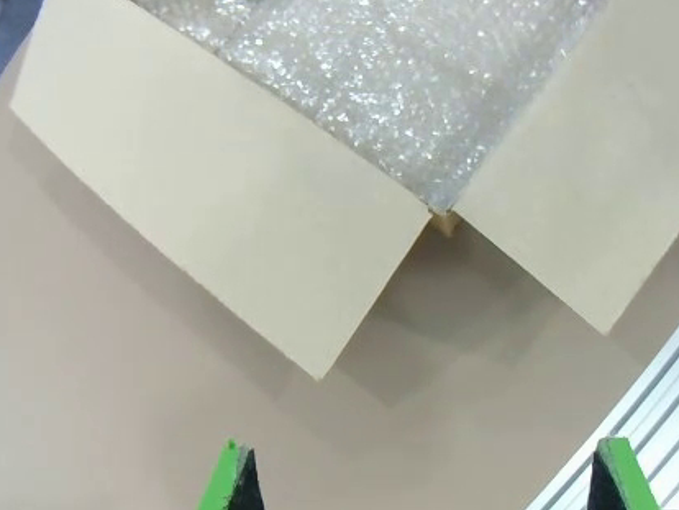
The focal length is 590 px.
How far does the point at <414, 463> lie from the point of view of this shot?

Looks like 395 millimeters.

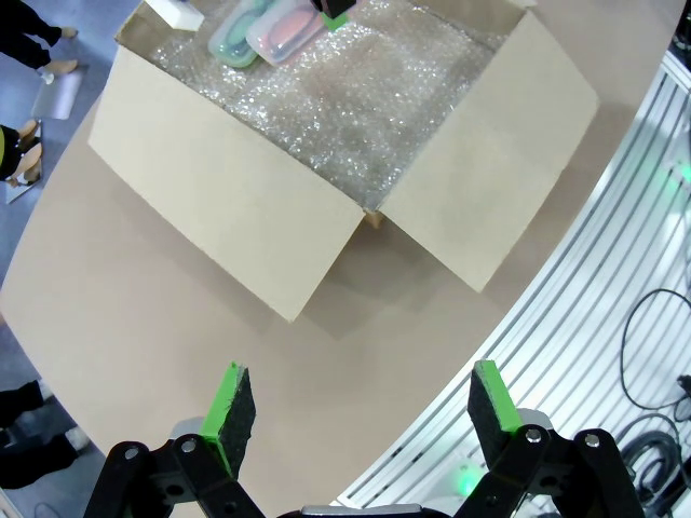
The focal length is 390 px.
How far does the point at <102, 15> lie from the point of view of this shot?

Looks like 1505 millimeters.

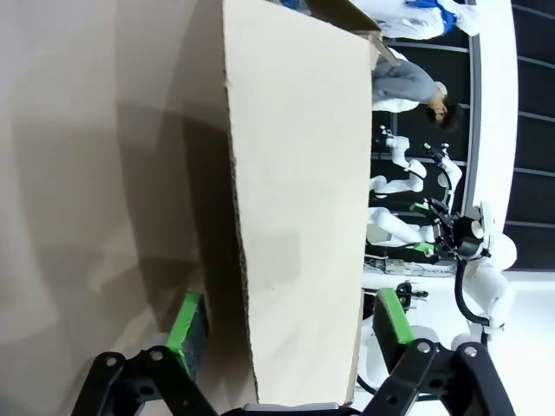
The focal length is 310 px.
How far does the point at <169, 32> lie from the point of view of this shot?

Looks like 142 millimeters.

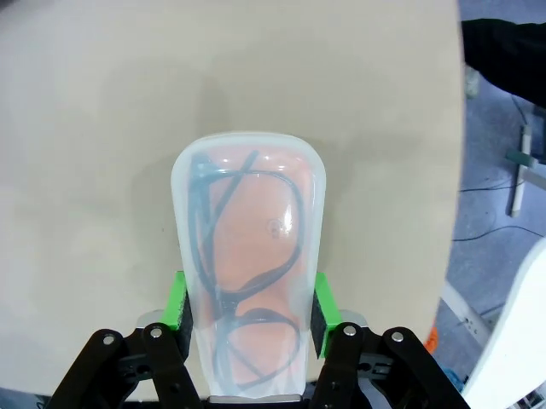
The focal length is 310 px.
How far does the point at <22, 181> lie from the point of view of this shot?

Looks like 159 millimeters.

